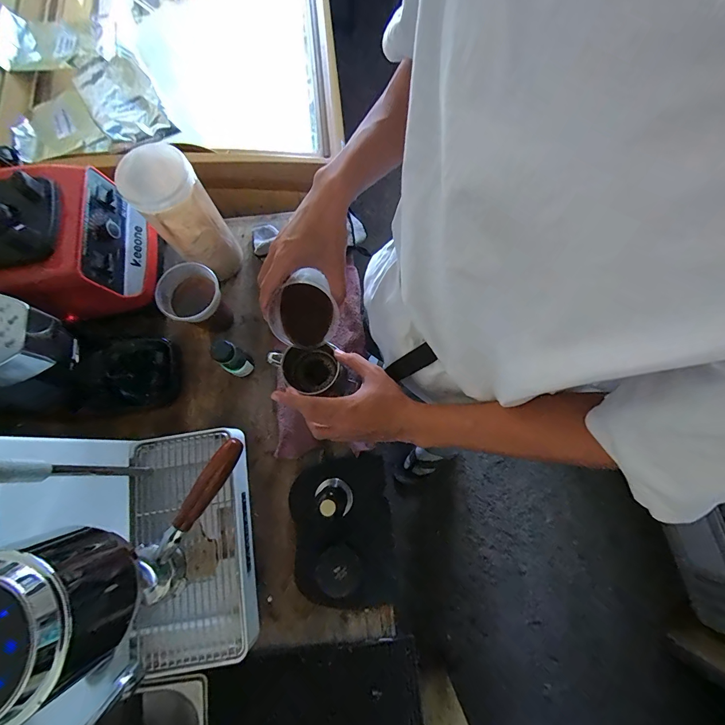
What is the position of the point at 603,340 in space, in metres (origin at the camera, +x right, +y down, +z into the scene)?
(0.138, -0.013, 0.207)

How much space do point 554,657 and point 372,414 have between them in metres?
1.30

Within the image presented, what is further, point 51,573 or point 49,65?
point 49,65

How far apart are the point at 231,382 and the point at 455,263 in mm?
432

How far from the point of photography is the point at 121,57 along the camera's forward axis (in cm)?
77.7

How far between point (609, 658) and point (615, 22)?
160.0cm

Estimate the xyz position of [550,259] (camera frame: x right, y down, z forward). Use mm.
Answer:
(116, -63, 222)

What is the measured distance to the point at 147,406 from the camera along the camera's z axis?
1.825ft

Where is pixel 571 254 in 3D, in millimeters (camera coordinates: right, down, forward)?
(119, -61, 204)

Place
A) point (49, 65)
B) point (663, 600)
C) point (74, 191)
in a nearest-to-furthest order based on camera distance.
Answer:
point (74, 191)
point (49, 65)
point (663, 600)

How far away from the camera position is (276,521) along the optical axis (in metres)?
0.55

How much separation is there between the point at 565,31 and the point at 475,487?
1.33 m

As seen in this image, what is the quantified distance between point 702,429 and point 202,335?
63.6 cm

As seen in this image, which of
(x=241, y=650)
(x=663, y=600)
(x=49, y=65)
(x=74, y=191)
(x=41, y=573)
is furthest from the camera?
(x=663, y=600)

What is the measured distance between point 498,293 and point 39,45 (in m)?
1.12

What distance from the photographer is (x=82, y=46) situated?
79.8 cm

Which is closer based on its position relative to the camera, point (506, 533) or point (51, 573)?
point (51, 573)

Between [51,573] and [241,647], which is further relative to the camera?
[241,647]

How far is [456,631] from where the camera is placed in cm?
114.3

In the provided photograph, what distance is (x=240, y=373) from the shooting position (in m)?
0.57

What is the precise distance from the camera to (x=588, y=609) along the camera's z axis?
1.18 meters

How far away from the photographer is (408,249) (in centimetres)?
35.2

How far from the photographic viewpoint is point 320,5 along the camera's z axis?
855 mm
